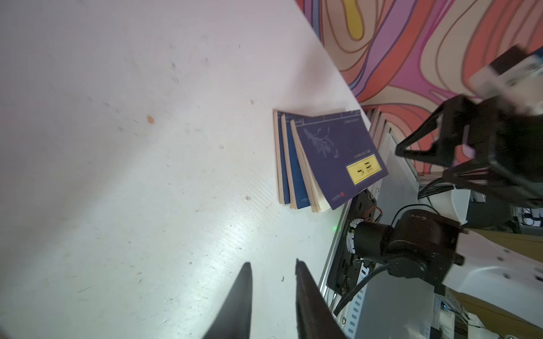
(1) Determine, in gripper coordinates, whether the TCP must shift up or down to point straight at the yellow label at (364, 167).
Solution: Go down.
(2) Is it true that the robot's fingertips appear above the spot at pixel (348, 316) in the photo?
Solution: Yes.
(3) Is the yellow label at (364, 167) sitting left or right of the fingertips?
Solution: I'm going with right.
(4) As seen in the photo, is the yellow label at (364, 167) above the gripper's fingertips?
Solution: Yes.
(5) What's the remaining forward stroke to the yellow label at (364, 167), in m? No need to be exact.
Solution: 0.23 metres.
